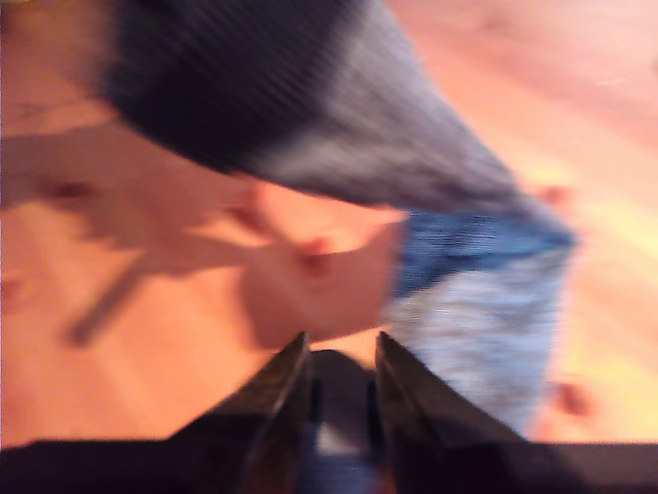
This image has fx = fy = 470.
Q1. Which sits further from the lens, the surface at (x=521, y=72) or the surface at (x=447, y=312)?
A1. surface at (x=521, y=72)

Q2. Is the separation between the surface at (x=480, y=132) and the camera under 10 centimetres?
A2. nope

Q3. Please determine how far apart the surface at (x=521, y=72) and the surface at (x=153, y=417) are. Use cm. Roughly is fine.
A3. 35

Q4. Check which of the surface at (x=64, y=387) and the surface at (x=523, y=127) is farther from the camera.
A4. surface at (x=523, y=127)

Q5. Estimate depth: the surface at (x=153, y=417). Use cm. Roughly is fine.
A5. 22

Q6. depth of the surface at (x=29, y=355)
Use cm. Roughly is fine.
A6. 25

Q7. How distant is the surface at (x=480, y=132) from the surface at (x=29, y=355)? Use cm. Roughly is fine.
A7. 31

